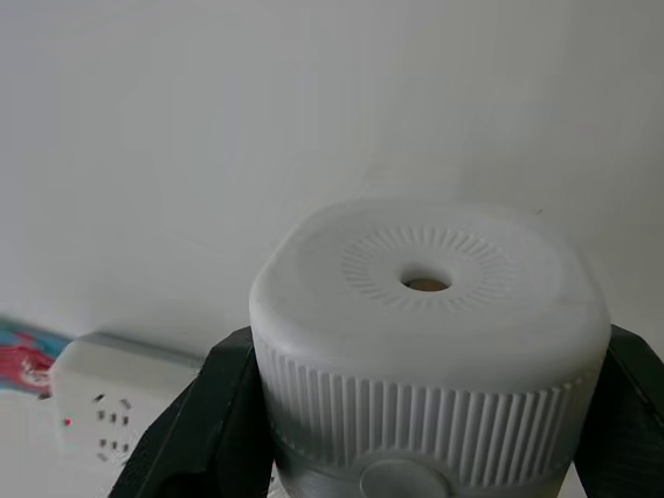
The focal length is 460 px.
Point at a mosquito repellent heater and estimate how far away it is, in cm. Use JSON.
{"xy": [433, 333], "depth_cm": 6.3}
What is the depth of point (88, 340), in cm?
23.7
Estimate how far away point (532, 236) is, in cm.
8.3
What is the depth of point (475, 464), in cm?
6.6
